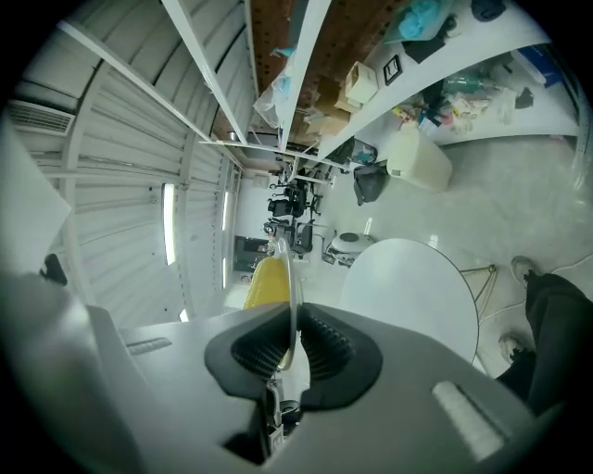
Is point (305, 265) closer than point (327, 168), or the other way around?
point (327, 168)

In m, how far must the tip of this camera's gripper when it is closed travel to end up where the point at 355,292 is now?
0.459

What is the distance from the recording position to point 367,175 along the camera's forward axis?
1.258 meters

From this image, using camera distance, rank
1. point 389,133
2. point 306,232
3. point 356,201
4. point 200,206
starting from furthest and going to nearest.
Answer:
1. point 200,206
2. point 306,232
3. point 356,201
4. point 389,133

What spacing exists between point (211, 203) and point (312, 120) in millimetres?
3772

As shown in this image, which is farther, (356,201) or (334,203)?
(334,203)

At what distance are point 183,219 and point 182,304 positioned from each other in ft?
6.311

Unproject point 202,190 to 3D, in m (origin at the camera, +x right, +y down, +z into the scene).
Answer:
(-2.309, -1.065, 2.879)

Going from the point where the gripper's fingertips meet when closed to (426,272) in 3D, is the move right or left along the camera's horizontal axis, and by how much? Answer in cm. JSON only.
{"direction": "right", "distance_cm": 28.0}

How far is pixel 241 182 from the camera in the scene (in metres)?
4.005

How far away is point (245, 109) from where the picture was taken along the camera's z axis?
0.937 metres

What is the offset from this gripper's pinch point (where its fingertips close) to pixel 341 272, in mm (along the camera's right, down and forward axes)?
(561, 444, 1651)

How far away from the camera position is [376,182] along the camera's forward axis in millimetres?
1164

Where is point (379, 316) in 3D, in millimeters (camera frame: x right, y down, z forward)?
(236, 240, 345)

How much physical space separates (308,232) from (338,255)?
805 mm

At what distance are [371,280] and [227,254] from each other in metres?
4.622

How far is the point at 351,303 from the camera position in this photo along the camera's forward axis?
0.488 m

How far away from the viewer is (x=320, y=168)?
9.979ft

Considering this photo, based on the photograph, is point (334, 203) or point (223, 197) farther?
point (223, 197)

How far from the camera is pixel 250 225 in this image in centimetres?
427.9

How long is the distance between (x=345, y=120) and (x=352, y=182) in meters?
1.050

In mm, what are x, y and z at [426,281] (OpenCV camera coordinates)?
(273, 101, 230)

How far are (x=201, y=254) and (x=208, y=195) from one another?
155.3 cm

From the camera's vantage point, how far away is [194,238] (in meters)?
2.858

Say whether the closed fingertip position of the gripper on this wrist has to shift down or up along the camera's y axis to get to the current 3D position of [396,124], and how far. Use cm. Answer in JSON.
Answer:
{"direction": "up", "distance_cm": 92.4}

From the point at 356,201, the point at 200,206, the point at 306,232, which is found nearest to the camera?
the point at 356,201

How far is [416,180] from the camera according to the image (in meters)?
0.579
